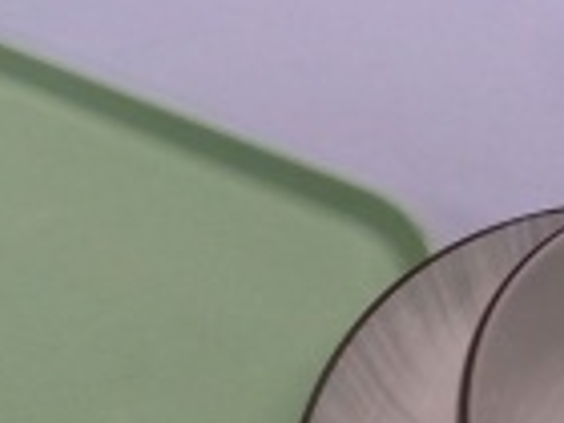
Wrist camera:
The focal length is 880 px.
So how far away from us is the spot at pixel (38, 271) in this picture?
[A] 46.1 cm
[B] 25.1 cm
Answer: B
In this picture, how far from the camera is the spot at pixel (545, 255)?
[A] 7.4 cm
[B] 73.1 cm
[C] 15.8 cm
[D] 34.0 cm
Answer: C
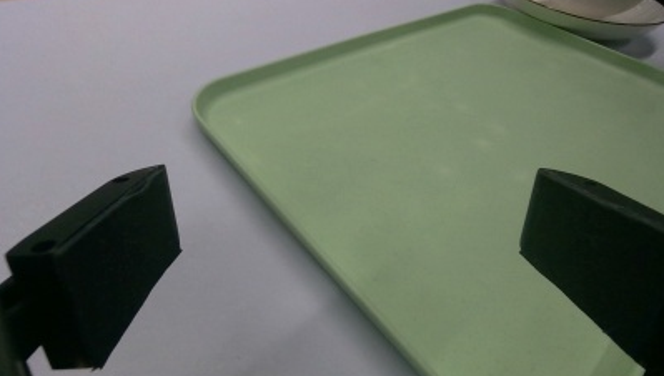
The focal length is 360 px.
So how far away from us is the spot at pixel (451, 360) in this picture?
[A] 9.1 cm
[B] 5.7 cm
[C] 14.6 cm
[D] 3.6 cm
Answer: C
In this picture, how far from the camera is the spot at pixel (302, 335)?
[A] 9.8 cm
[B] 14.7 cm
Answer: B
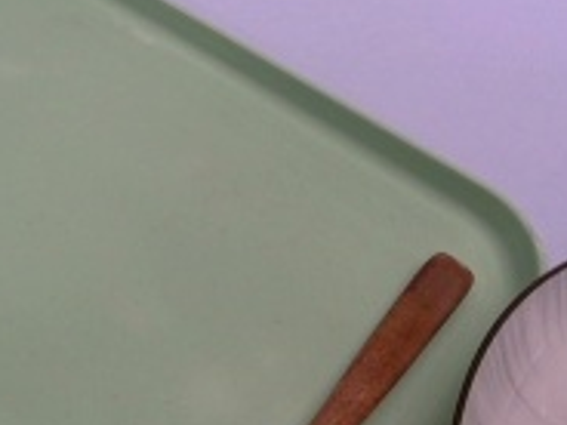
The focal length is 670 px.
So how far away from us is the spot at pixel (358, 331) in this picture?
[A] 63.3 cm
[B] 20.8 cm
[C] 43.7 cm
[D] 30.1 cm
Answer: B
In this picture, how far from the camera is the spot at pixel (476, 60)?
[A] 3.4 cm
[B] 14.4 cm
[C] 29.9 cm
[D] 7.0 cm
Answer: C
